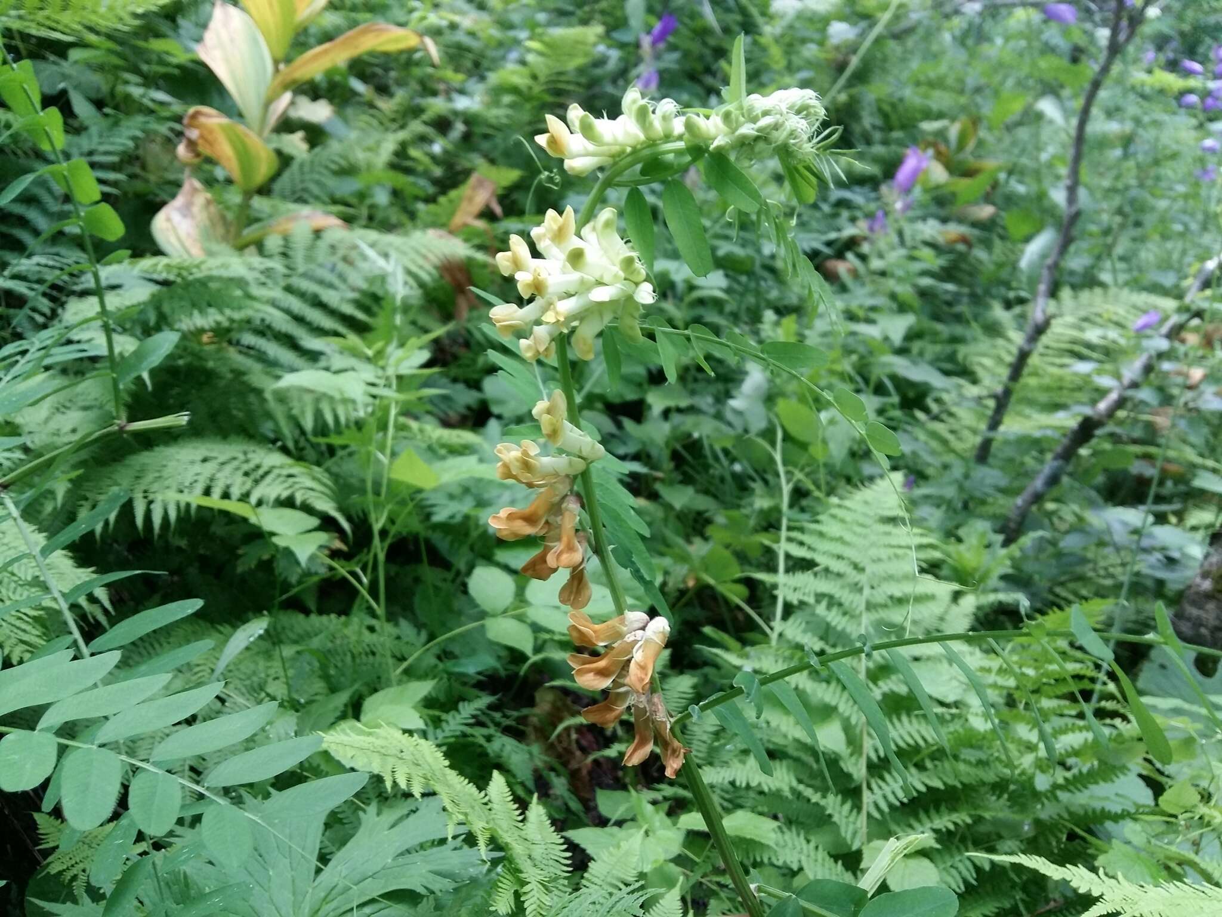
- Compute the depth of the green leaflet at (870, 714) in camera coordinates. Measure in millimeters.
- 256 mm, roughly.
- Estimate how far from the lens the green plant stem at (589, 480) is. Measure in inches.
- It's about 10.2 in away.
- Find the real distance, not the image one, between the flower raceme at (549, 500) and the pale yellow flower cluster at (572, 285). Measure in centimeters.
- I'd say 5.1 cm.
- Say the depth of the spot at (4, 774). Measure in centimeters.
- Roughly 20.4 cm from the viewpoint.
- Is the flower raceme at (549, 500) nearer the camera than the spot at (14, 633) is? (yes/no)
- Yes.
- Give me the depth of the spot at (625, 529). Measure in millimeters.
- It's roughly 275 mm from the lens.
